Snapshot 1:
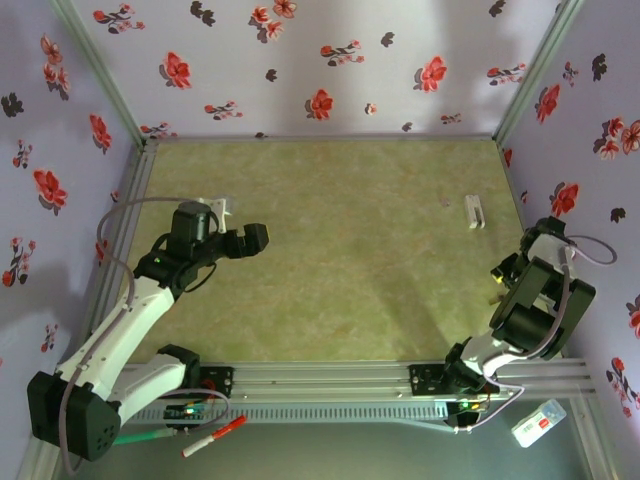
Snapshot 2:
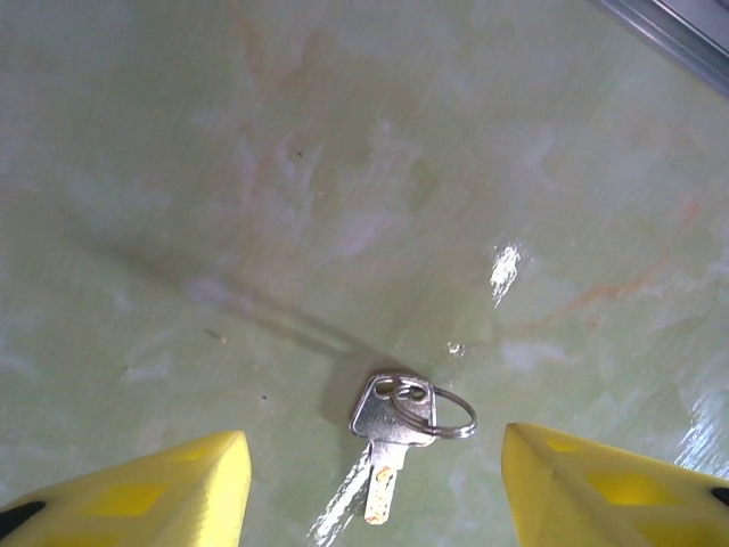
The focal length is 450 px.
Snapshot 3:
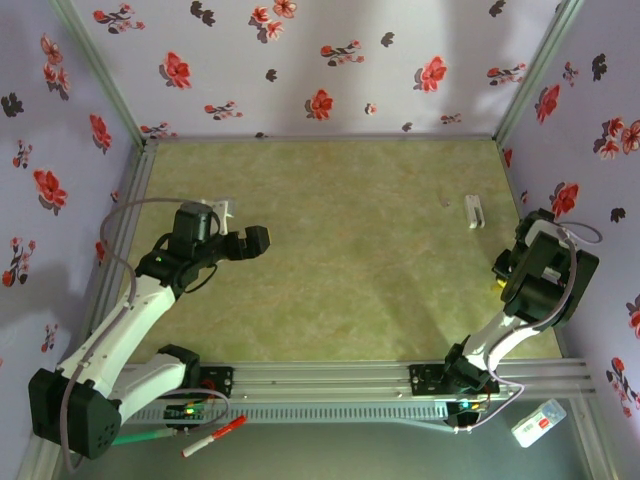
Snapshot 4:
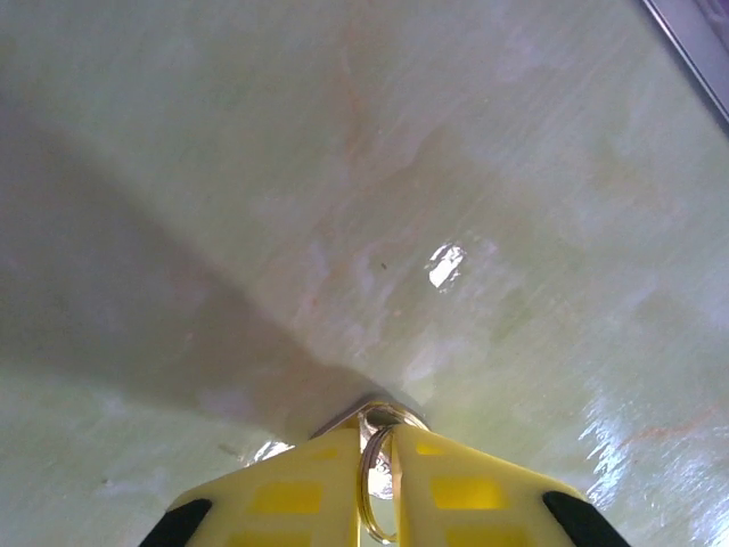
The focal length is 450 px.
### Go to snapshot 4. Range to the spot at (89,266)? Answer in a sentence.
I'd say 7.4 cm.

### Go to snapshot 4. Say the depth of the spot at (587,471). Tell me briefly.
Roughly 11.2 cm from the viewpoint.

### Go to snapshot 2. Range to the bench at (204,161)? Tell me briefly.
Somewhere near 10.2 cm.

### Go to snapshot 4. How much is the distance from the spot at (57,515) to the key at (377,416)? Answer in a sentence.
That's roughly 7.1 cm.

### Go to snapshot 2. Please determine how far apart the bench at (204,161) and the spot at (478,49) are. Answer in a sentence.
I'd say 6.6 cm.

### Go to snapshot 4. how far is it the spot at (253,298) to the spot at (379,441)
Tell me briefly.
Around 4.1 cm.

